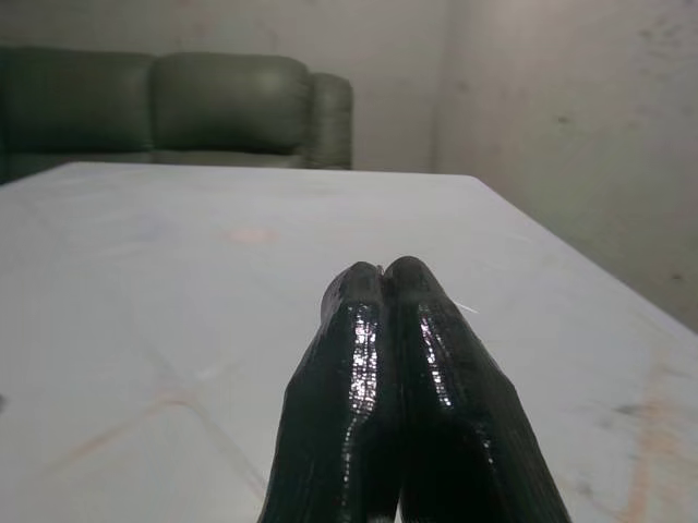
Query: Does the gap between the lens and the spot at pixel 617,142 exceed 50 cm?
A) No
B) Yes
Result: B
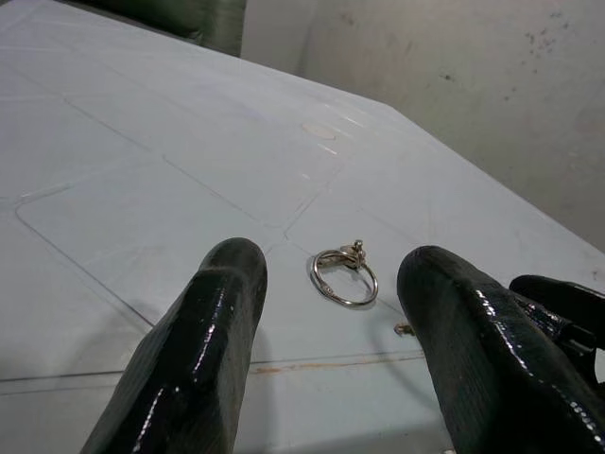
Query: Does the gap between the lens and the spot at pixel 578,94 exceed 40 cm?
A) Yes
B) No
Result: A
